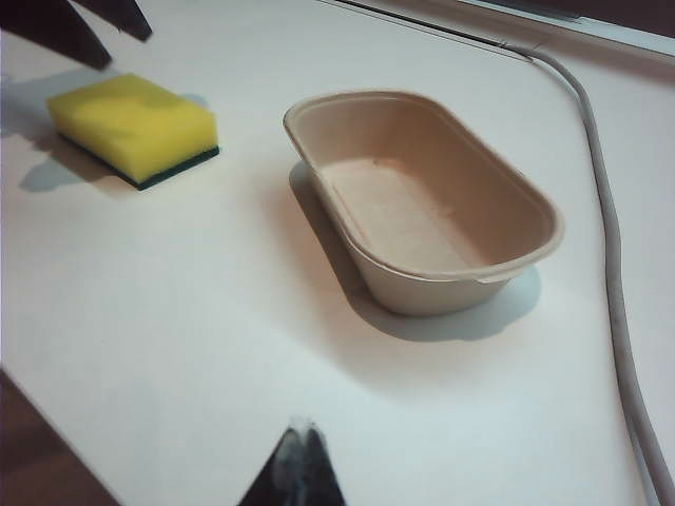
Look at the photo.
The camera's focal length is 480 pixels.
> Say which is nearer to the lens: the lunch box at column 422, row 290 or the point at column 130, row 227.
The lunch box at column 422, row 290
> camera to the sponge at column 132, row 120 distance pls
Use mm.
326 mm
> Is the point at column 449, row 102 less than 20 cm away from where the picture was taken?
Nope
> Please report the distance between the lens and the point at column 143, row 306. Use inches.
9.7 in
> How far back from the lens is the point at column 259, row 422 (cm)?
20.2 cm
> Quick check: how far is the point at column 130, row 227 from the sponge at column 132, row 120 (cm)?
8.3 cm
